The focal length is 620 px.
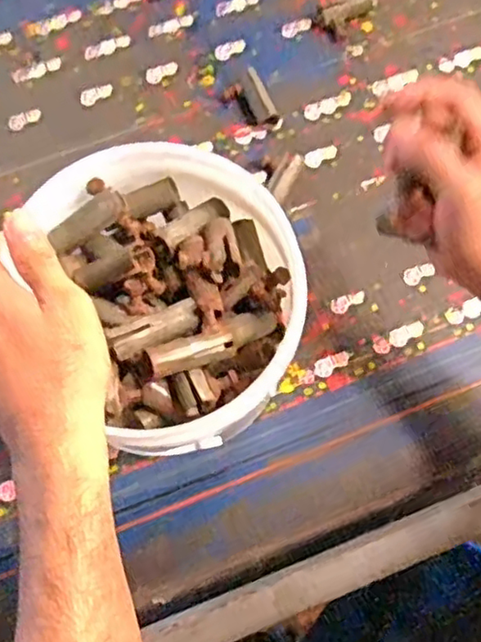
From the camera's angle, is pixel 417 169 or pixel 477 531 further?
pixel 477 531

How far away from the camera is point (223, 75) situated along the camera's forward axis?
68.5 cm

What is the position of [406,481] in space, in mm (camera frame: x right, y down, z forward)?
(155, 151, 556)

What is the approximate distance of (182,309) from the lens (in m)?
0.405

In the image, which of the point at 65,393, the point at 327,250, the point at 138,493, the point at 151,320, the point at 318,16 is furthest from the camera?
the point at 318,16

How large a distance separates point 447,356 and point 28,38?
560 mm

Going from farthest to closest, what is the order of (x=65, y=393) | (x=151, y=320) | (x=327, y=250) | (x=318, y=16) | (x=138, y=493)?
(x=318, y=16) → (x=327, y=250) → (x=138, y=493) → (x=151, y=320) → (x=65, y=393)

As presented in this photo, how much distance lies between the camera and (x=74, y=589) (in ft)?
1.008

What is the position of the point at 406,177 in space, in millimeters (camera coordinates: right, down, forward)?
(111, -93, 422)

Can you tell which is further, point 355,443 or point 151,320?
point 355,443

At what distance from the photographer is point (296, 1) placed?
72.3 cm

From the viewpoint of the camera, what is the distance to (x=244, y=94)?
66.3 centimetres

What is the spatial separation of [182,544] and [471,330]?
331mm

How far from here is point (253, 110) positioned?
658 mm

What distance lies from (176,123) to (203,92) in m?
0.046

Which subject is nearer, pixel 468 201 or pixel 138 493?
pixel 468 201

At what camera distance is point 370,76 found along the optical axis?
2.234 ft

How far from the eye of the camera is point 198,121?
664 mm

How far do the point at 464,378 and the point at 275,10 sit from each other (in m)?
0.453

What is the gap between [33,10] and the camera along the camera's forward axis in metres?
0.734

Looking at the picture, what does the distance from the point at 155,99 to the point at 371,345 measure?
34.3 centimetres

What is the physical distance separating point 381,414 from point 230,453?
0.145m

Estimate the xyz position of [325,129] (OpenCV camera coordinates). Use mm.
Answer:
(89, -192, 660)
